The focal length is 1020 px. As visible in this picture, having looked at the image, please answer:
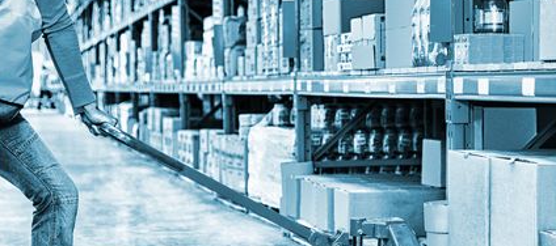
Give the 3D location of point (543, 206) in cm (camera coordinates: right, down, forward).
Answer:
(79, 25, 302)

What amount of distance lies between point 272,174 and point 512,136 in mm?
2742

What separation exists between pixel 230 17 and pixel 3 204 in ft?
7.65

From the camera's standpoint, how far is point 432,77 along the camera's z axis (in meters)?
4.24

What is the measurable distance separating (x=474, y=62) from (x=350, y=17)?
1753mm

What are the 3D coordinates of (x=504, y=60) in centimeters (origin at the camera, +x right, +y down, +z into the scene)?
(85, -23, 384)

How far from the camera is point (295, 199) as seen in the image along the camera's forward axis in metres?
5.98

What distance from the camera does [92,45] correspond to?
21.6 meters

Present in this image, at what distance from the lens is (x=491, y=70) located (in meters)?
3.66

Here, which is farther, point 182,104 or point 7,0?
point 182,104

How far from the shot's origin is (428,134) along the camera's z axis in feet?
22.0

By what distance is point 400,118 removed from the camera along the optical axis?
6419 millimetres

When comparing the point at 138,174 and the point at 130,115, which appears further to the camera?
the point at 130,115

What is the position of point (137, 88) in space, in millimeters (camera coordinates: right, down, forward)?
(-1872, -461, 13590)

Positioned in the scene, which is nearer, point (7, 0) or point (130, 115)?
point (7, 0)

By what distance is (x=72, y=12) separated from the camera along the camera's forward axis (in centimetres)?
2477

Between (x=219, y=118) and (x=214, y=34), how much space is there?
415 centimetres

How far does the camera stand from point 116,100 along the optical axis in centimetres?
1967

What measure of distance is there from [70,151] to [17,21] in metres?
11.2

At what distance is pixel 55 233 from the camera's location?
3.14 metres

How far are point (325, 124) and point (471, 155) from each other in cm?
295

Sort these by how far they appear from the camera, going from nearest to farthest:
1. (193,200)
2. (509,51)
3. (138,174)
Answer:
(509,51)
(193,200)
(138,174)

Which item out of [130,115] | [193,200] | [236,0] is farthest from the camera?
[130,115]
